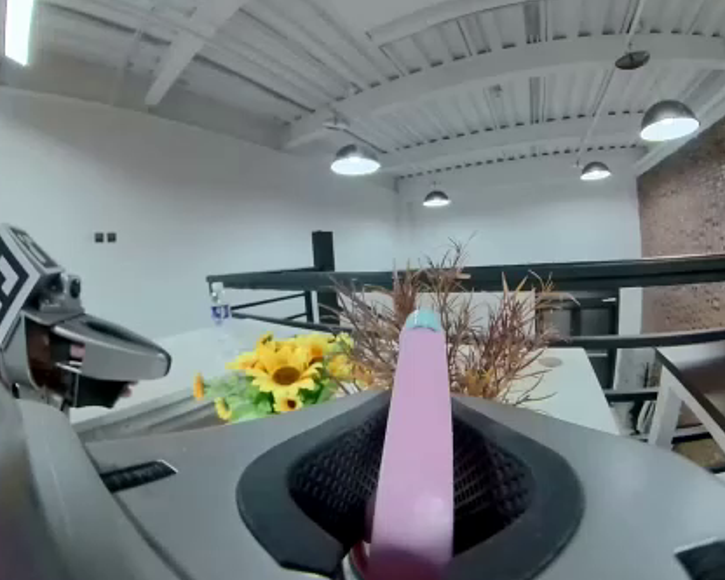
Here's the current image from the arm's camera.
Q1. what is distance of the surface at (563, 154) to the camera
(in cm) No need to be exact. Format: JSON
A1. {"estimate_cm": 350}

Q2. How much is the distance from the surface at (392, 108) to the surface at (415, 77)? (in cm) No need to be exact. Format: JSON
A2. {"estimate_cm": 41}

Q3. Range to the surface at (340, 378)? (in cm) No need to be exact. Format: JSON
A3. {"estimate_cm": 36}

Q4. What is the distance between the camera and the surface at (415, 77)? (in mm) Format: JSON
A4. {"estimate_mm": 2121}

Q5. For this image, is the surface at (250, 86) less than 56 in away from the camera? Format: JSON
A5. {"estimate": false}

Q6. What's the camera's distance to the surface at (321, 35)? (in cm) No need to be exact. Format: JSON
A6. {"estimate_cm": 167}

